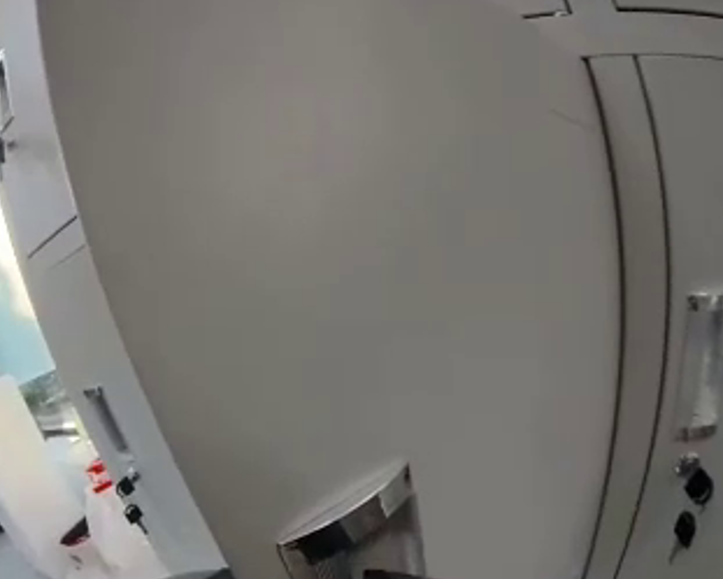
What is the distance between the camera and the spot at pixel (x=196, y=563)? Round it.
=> 36 cm
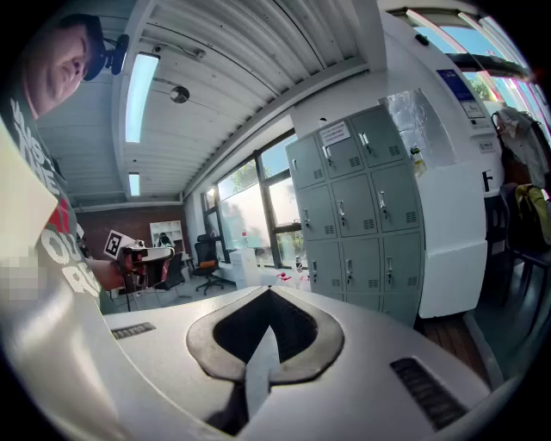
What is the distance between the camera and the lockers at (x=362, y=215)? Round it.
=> 82 cm
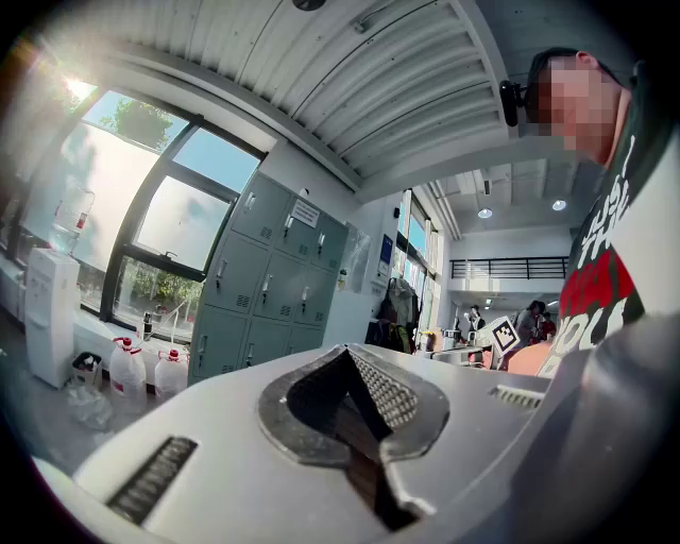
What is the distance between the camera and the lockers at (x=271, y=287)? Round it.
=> 100 cm
